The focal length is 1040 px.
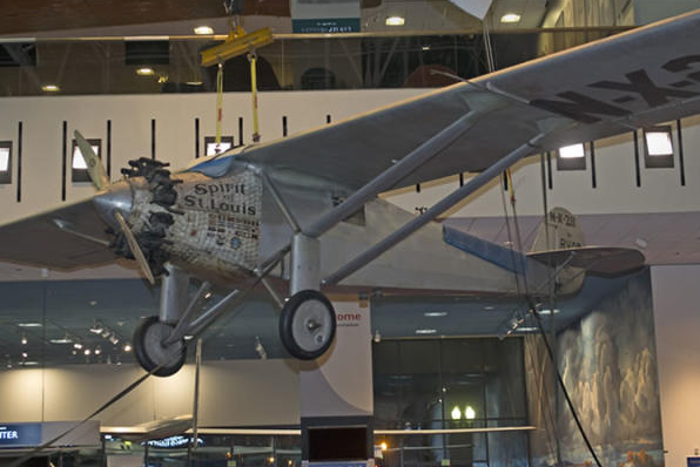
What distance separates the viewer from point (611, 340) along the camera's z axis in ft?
64.4

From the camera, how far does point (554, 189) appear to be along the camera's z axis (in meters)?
14.5

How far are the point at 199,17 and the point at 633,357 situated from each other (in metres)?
10.2

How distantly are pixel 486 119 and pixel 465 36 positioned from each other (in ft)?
22.2

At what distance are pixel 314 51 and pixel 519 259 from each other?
5359mm

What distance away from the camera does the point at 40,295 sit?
17.9 meters

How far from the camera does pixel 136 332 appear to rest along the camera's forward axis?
839 cm

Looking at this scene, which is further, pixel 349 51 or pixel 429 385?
pixel 429 385

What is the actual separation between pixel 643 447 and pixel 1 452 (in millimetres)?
10530

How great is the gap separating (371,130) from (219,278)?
1.66 metres

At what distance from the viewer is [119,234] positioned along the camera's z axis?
7649 millimetres

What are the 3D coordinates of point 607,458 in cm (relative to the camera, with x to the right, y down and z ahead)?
(495, 432, 1976)

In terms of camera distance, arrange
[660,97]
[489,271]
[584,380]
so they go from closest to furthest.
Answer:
[660,97] → [489,271] → [584,380]

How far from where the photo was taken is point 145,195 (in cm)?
755

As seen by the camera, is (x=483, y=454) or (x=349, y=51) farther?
(x=483, y=454)

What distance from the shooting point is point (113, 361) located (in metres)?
18.8

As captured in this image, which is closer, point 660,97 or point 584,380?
point 660,97

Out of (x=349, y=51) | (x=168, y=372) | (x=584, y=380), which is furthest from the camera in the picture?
(x=584, y=380)

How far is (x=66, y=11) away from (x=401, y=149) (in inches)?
518

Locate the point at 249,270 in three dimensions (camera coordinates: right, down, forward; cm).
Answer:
(-78, 29, 809)

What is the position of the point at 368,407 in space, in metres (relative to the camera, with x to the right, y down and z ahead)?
(0.29, 2.76, 16.41)

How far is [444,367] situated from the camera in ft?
80.5

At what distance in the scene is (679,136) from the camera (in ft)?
48.1
